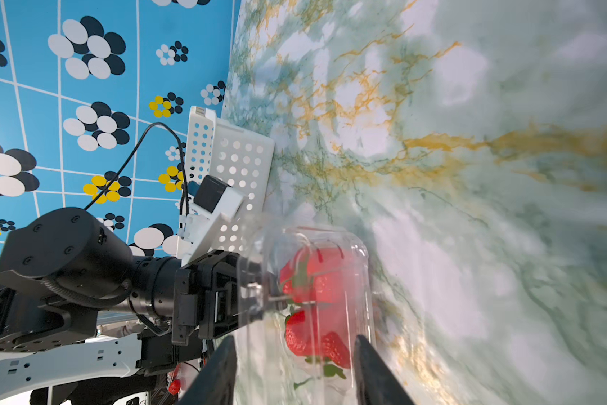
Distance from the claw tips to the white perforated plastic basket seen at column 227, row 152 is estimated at 237 mm.
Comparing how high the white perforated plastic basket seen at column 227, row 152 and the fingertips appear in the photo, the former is higher.
